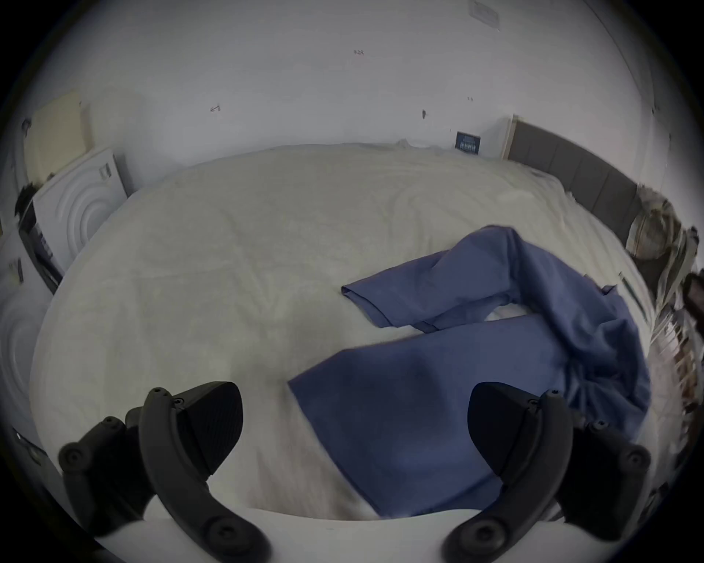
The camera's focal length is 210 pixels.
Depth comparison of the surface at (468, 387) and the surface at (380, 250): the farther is the surface at (380, 250).
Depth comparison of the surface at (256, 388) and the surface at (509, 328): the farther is the surface at (509, 328).
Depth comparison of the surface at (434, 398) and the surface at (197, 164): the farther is the surface at (197, 164).
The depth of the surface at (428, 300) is 6.9 inches.
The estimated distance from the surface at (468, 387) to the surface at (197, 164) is 48.5 inches.
